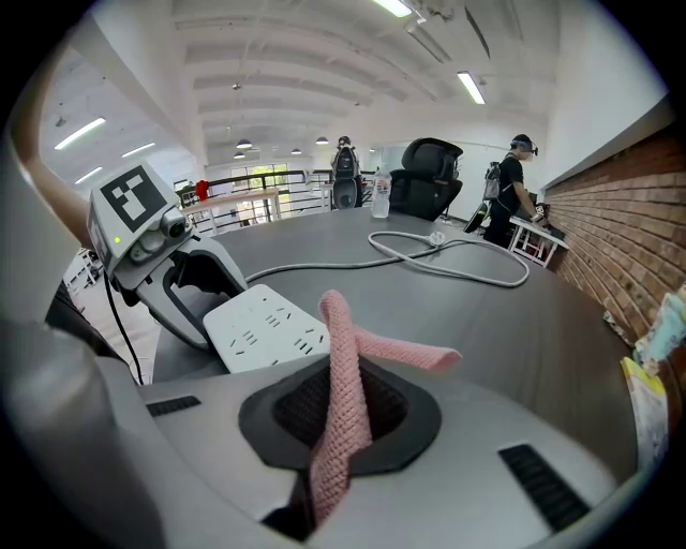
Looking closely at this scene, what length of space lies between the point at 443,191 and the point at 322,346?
0.914 metres

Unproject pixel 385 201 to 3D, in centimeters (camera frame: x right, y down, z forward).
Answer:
(15.2, -26.6, 56.6)

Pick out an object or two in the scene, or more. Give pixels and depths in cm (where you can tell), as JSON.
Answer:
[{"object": "pink cloth", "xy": [344, 375], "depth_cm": 7.8}, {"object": "white cable", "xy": [451, 258]}, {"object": "white power strip", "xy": [265, 332], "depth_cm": 13.1}]

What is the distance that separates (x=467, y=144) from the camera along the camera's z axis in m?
3.092

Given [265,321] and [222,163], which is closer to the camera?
[265,321]

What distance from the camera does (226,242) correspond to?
0.391 m

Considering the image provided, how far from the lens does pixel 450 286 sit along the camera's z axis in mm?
240

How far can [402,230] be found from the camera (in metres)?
0.482

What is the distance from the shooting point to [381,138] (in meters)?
4.296

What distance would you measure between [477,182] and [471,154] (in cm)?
81.7

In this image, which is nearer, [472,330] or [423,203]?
[472,330]

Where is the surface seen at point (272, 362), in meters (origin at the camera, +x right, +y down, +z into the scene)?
(-0.056, 0.070, 0.108)

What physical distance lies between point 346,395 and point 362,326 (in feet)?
0.357

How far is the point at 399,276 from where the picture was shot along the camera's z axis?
0.868ft

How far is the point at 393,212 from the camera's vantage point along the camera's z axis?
698 mm

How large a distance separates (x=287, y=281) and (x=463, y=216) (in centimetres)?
546.6

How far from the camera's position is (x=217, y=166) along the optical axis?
3.460 meters

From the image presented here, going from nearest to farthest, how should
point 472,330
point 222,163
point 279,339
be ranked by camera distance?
1. point 279,339
2. point 472,330
3. point 222,163
